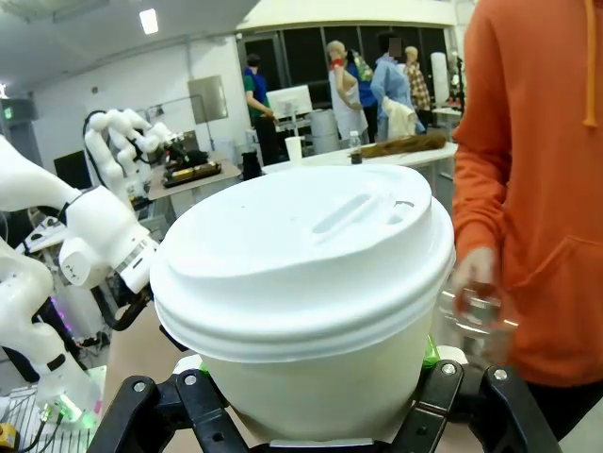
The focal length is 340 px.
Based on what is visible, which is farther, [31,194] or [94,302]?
[94,302]

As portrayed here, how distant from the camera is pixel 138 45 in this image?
480.2 cm

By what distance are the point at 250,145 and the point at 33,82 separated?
13.546 feet

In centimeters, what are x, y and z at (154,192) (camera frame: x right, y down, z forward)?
(-95.2, -26.9, 207.9)

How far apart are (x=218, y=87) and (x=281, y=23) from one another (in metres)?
1.71

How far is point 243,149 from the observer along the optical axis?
5.76m

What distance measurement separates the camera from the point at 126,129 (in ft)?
6.74

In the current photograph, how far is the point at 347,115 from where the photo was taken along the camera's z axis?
10.113 feet

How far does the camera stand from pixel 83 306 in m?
2.10

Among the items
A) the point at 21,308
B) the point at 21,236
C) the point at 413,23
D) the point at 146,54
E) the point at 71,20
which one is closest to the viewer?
the point at 21,308

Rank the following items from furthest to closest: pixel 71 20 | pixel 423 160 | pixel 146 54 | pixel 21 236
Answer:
1. pixel 146 54
2. pixel 71 20
3. pixel 21 236
4. pixel 423 160

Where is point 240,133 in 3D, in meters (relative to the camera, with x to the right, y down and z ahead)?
(-1.148, -1.899, 6.211)

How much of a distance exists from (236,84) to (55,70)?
3341 mm

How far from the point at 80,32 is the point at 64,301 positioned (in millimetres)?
3060

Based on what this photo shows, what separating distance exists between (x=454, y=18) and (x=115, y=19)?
23.807 ft

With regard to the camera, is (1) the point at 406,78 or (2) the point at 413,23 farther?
(2) the point at 413,23

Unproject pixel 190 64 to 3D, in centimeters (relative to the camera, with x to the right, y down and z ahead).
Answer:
(-200.7, -306.9, 546.4)

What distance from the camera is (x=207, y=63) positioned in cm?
557.0

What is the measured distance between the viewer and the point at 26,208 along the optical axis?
51.6cm

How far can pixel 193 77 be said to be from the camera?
219.11 inches

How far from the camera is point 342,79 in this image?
2.92m

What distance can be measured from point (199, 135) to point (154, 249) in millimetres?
5978

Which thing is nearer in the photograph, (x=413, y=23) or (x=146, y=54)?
(x=146, y=54)
